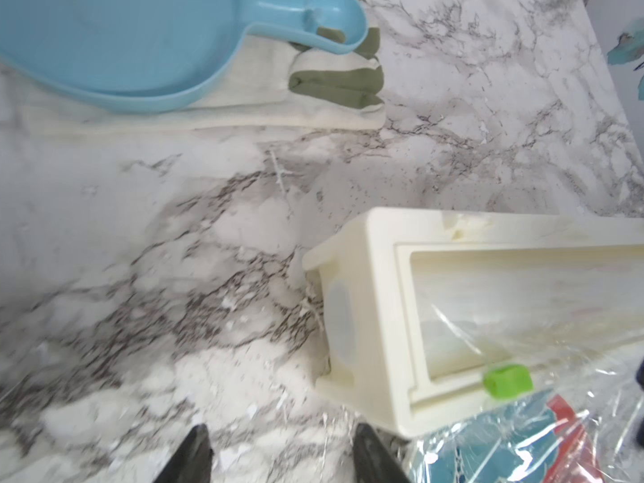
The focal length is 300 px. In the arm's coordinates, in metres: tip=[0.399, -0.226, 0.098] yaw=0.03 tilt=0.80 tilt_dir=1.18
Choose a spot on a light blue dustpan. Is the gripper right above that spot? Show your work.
Light blue dustpan: at (134, 52)
Going straight down, the gripper lands at: (221, 397)
Gap right in the picture ≈ -0.062 m
Gap up in the picture ≈ 0.183 m
Picture right, in the arm's axes = (cos(yaw), sin(yaw)) = (cos(0.03), sin(0.03)) = (1.000, 0.030)
Picture up, in the arm's axes = (-sin(yaw), cos(yaw)) = (-0.030, 1.000)
Move = gap right × picture right + gap up × picture up = -0.062 × (1.000, 0.030) + 0.183 × (-0.030, 1.000) = (-0.067, 0.181) m
Goal = tip + move = (0.399, -0.226) + (-0.067, 0.181) = (0.332, -0.045) m
Length of the move = √((-0.067)² + 0.181²) = 0.193 m
Lined up (within 0.02 m)? 0.193 ≥ 0.02, so no
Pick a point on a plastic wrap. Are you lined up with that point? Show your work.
Plastic wrap: at (531, 464)
Going straight down, the gripper lands at: (221, 397)
Gap right in the picture ≈ 0.238 m
Gap up in the picture ≈ -0.058 m
Picture right, in the arm's axes = (cos(yaw), sin(yaw)) = (cos(0.03), sin(0.03)) = (1.000, 0.030)
Picture up, in the arm's axes = (-sin(yaw), cos(yaw)) = (-0.030, 1.000)
Move = gap right × picture right + gap up × picture up = 0.238 × (1.000, 0.030) + (-0.058) × (-0.030, 1.000) = (0.240, -0.051) m
Goal = tip + move = (0.399, -0.226) + (0.240, -0.051) = (0.639, -0.277) m
Length of the move = √(0.240² + (-0.051)²) = 0.245 m
Lined up (within 0.02 m)? 0.245 ≥ 0.02, so no
